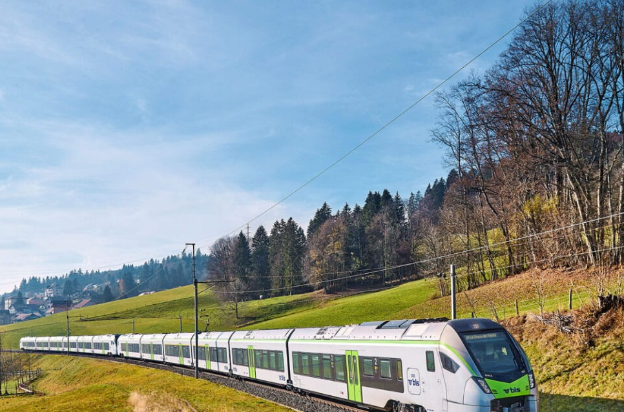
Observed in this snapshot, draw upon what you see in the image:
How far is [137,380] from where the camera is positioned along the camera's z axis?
4276cm

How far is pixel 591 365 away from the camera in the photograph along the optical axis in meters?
20.8

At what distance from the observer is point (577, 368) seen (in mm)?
21265

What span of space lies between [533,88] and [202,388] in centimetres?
2957

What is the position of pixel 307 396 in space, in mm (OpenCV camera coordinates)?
(-307, 10245, 26565)

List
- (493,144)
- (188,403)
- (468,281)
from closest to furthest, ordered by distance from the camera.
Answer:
(188,403) → (493,144) → (468,281)

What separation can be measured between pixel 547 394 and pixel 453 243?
3397cm

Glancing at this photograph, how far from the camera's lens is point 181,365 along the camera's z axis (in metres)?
49.4

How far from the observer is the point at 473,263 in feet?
165

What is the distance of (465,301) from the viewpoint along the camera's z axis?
41573 millimetres

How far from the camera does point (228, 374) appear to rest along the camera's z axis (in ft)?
127

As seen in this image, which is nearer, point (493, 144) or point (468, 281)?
point (493, 144)

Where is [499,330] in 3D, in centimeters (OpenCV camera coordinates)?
(597, 403, 1647)

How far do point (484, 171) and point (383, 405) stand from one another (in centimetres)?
3125

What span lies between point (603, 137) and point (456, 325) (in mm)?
21594

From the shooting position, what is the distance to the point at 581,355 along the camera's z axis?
21.8 meters

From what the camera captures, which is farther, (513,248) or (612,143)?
(513,248)

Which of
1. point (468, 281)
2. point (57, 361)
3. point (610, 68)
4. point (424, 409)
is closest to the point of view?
point (424, 409)

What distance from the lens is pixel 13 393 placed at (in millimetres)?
48859

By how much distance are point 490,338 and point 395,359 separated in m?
3.93

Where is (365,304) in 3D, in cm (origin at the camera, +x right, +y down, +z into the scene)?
(666, 1274, 6480)

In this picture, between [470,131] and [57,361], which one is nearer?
[470,131]

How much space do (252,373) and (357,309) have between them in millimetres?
30694
